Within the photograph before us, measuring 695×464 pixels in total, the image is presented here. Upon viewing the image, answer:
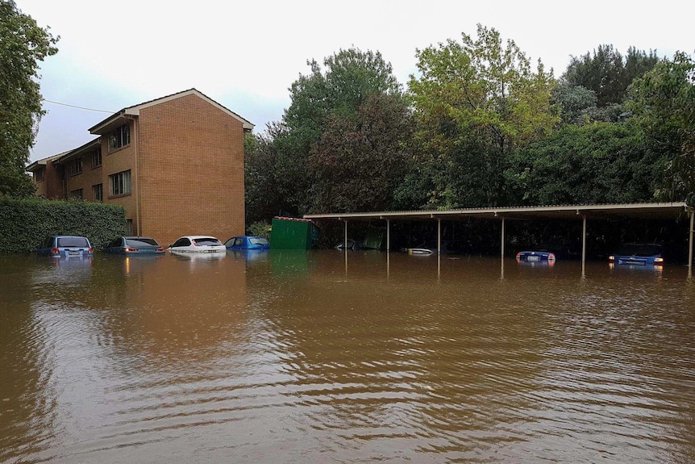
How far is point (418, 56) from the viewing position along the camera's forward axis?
99.6 ft

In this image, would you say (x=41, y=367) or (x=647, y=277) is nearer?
(x=41, y=367)

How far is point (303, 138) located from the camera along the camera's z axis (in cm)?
3931

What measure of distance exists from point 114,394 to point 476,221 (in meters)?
26.7

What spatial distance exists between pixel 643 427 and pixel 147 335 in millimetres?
5904

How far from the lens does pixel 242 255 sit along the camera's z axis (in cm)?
2497

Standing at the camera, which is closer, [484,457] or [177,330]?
[484,457]

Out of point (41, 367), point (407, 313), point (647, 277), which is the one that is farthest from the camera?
point (647, 277)

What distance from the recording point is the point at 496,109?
1122 inches

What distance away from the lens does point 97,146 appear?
107ft

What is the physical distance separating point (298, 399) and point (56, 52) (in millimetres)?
20199

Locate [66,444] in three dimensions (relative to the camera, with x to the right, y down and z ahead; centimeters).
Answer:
(-197, 149, 368)

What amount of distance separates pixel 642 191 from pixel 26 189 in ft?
93.7

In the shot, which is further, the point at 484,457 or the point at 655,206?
the point at 655,206

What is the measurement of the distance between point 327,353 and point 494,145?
2405 centimetres

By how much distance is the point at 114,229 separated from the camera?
28172mm

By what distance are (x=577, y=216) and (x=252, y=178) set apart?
26.1 meters

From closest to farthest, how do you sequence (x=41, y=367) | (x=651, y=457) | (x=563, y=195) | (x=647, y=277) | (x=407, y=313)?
(x=651, y=457), (x=41, y=367), (x=407, y=313), (x=647, y=277), (x=563, y=195)

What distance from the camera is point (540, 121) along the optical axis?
27.5m

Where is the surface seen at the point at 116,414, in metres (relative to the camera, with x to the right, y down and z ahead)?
(-1.86, 1.47, 4.22)

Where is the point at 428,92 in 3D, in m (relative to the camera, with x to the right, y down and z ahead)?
(4.50, -7.75, 29.12)

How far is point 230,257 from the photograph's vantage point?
2353 cm

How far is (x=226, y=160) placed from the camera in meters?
30.9
